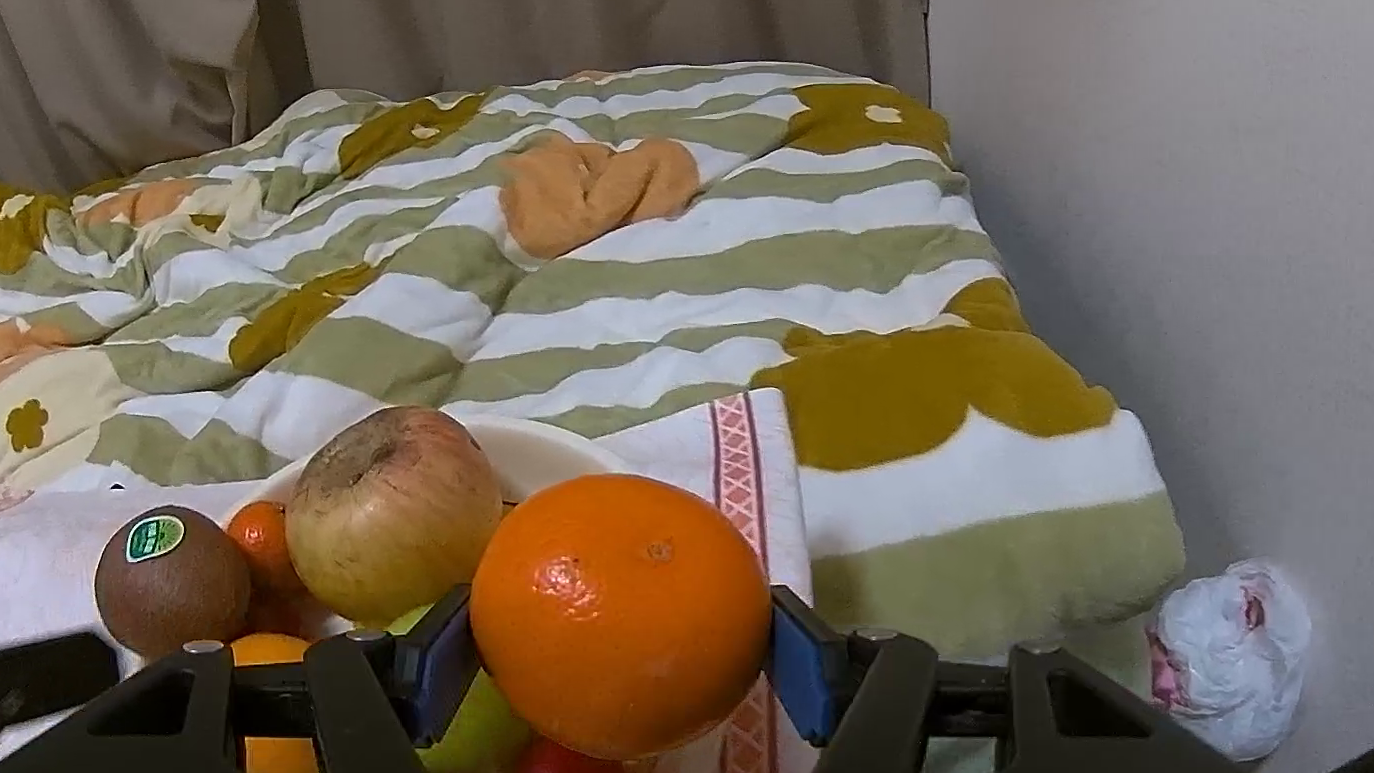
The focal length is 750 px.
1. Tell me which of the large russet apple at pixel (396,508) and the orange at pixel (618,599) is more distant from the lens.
large russet apple
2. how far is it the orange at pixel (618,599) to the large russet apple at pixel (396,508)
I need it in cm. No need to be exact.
11
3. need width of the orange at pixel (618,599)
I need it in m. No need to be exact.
0.05
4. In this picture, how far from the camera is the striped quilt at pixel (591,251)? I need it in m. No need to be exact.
0.75
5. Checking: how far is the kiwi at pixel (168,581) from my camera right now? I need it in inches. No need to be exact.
8
